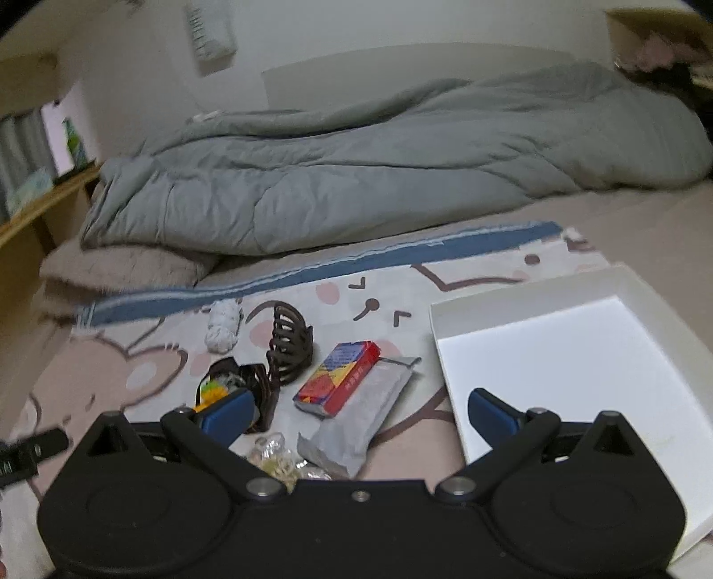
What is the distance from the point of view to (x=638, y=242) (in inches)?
17.56

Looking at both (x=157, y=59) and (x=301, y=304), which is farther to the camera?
(x=157, y=59)

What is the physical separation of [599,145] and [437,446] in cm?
76.8

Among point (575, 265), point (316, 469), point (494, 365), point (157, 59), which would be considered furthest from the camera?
point (157, 59)

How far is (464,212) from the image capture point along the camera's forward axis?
60.4 cm

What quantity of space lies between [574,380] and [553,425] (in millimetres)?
264

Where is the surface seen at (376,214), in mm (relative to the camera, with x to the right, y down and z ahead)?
(23, -175, 600)

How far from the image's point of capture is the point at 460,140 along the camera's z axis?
0.606 meters

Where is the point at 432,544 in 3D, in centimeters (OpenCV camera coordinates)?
(1.1, 3.7, 4.2)

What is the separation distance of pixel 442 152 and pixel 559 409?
1.752 feet

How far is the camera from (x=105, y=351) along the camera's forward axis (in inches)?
17.92

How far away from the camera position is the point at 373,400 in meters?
0.298

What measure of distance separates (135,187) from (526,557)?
755 millimetres

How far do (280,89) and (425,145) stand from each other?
2.070 ft

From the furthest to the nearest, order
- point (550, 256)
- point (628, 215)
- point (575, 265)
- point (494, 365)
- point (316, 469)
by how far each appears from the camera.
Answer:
point (628, 215) → point (550, 256) → point (575, 265) → point (494, 365) → point (316, 469)

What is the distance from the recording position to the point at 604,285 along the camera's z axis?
342 millimetres

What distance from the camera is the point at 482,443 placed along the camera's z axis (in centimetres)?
25.9

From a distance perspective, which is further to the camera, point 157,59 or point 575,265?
point 157,59

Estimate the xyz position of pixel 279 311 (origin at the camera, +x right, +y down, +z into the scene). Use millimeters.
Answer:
(-99, 3, 381)

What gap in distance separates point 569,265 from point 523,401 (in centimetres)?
24.3

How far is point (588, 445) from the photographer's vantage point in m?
0.061

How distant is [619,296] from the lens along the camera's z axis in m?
0.341
